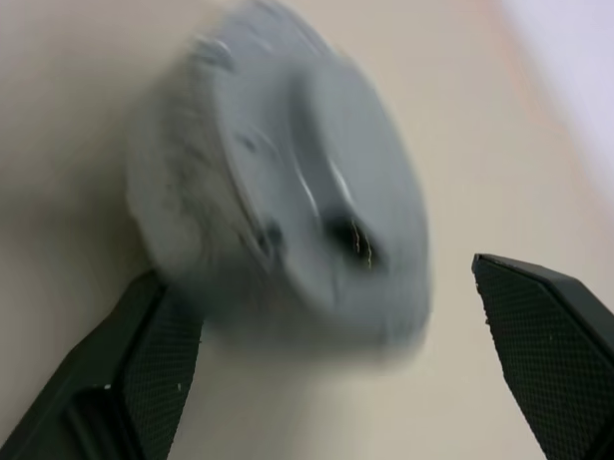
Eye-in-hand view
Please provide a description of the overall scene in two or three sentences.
A blurry grey object with a dark recess in its upper face rests on a pale beige surface. Two black gripper fingers enter the view from the lower left and the lower right.
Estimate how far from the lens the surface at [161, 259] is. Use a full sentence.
The camera sees the surface at [161, 259] at a depth of 7.3 centimeters.
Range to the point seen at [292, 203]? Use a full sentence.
Along the camera's viewing axis, the point seen at [292, 203] is 6.5 centimeters out.
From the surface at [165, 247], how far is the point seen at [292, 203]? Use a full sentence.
Taking depth into account, the surface at [165, 247] and the point seen at [292, 203] are 2.6 centimeters apart.
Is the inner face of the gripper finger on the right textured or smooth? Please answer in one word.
Textured
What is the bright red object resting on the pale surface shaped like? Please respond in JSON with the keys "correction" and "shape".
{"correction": "The object is grey, not bright red.", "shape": "a chunky block with a groove in its upper face"}
